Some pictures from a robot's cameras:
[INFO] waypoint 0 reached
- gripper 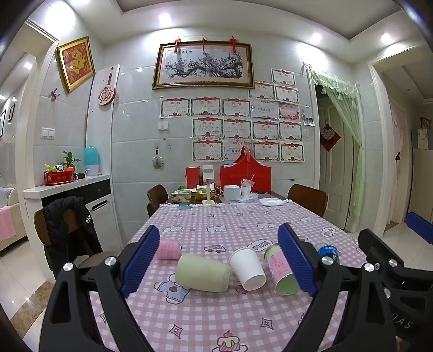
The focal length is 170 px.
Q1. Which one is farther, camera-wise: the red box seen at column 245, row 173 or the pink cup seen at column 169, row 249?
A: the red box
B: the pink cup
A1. A

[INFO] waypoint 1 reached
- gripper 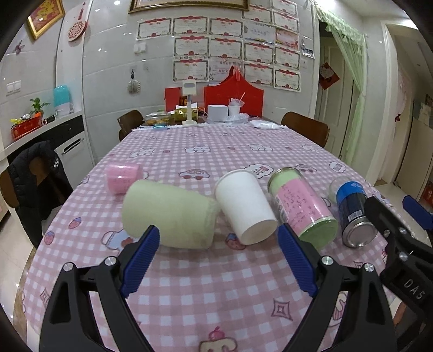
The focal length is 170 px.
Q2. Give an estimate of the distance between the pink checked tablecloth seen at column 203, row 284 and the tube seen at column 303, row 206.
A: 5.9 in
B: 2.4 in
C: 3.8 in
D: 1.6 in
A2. A

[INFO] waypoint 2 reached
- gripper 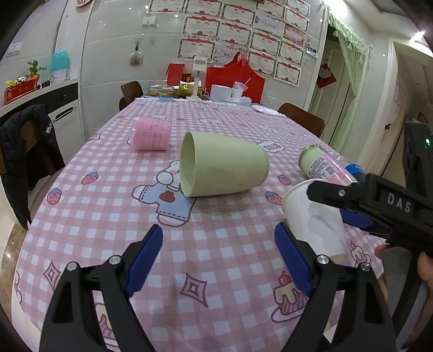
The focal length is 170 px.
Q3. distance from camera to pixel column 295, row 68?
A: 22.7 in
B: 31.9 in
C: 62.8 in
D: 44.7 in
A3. D

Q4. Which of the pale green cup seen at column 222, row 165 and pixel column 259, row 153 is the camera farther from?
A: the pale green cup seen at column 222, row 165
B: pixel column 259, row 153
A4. B

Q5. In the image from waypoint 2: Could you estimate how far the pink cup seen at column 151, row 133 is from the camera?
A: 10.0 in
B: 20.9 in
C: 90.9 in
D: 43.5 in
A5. A

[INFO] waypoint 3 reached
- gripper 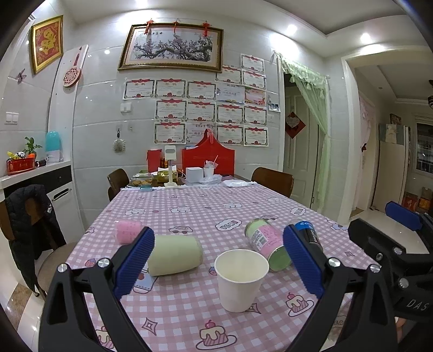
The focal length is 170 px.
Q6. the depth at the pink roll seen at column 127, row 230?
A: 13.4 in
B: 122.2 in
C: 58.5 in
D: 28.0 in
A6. A

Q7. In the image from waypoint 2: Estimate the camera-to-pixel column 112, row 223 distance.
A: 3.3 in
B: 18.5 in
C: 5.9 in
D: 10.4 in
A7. C

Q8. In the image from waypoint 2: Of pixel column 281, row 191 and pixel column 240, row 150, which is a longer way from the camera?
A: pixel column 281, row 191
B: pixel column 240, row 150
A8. A

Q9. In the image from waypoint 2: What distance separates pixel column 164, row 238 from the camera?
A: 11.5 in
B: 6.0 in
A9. B

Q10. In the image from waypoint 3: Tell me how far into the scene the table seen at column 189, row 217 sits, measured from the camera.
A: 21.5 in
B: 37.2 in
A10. A

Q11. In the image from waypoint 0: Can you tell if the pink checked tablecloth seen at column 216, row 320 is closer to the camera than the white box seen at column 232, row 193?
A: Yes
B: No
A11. A

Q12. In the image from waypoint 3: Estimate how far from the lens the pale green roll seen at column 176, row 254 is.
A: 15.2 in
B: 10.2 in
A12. B

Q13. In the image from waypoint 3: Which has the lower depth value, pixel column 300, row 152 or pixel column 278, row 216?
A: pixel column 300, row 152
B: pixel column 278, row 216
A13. B

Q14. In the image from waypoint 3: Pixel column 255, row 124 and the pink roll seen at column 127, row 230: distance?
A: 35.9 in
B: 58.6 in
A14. B

